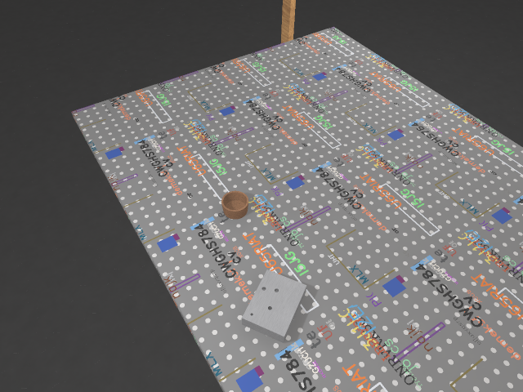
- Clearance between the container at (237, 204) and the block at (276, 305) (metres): 0.183
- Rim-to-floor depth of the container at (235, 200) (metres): 0.030
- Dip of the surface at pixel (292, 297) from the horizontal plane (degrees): 0
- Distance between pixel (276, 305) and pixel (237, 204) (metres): 0.322
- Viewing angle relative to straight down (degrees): 42
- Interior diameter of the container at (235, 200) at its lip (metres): 0.062
